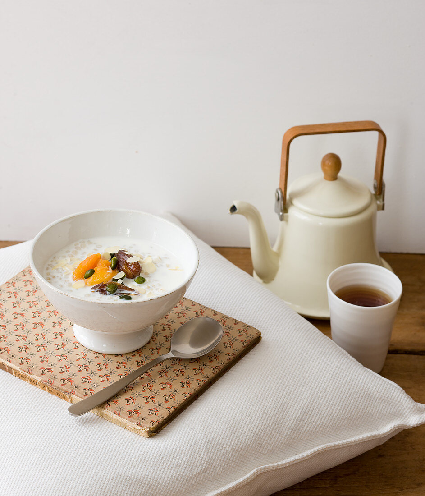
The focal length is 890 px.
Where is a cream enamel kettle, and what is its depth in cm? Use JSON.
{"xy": [317, 224], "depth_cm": 96.3}
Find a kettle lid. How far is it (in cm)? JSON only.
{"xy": [329, 192], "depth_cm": 96.9}
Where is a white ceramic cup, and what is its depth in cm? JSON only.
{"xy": [364, 320], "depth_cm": 87.8}
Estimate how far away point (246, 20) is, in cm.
98.5
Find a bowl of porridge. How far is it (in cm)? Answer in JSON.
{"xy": [113, 273], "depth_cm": 79.7}
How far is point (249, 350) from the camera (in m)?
0.88
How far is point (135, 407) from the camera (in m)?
0.79
